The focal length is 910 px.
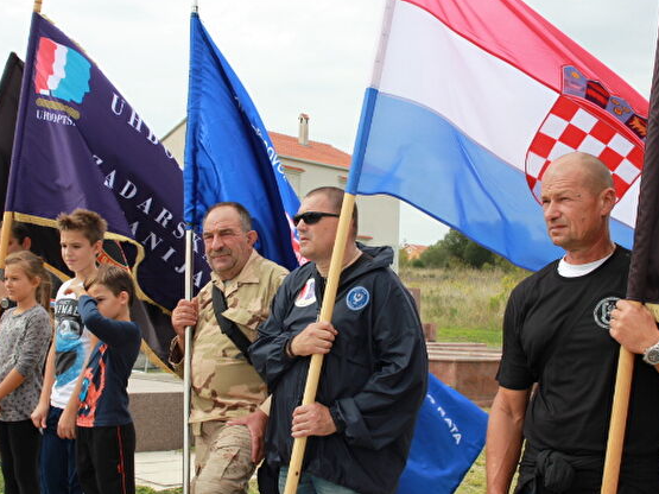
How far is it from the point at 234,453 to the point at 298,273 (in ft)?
2.91

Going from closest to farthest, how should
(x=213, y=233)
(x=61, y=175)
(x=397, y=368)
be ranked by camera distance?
(x=397, y=368) → (x=213, y=233) → (x=61, y=175)

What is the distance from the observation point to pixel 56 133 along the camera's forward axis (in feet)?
19.3

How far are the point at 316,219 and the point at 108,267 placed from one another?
1.51 meters

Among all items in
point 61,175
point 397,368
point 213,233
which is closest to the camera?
point 397,368

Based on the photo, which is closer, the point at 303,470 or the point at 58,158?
the point at 303,470

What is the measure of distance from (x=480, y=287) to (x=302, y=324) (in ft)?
104

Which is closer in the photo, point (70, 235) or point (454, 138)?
point (454, 138)

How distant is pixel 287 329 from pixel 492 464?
1.15 metres

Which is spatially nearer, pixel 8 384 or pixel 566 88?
pixel 566 88

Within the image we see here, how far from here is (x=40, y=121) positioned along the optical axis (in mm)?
5881

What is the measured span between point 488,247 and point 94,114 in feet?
10.6

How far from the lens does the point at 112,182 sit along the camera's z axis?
596 centimetres

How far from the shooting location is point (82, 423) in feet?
15.7

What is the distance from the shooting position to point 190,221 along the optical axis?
5.28 meters

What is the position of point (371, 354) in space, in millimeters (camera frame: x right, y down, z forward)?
(172, 444, 3774)

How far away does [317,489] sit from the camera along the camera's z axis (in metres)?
3.77

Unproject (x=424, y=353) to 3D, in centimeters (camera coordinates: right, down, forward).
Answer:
(39, 44, 377)

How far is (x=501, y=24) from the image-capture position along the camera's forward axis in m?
3.97

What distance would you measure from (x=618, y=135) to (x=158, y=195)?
10.7 ft

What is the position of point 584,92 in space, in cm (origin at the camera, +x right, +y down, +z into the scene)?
(108, -65, 387)

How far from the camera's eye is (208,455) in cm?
444

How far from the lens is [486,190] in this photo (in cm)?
391
